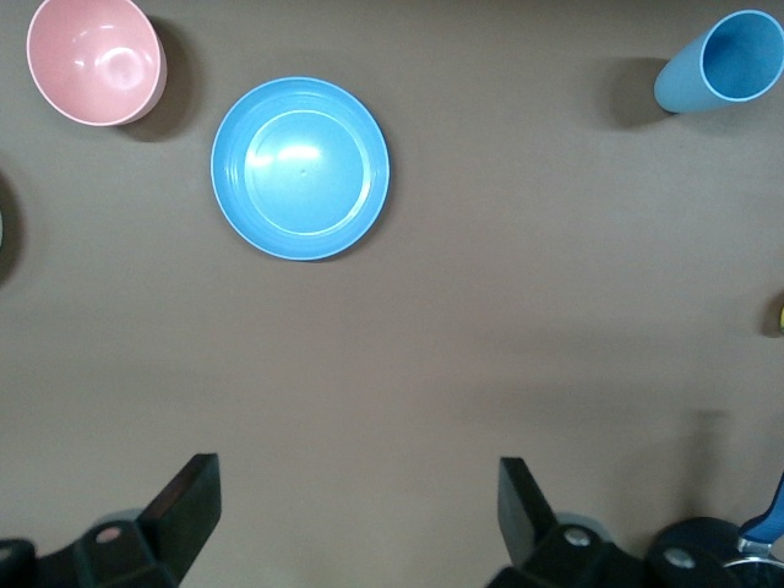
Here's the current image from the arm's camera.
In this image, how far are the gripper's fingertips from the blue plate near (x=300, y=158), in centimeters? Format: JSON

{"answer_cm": 44.7}

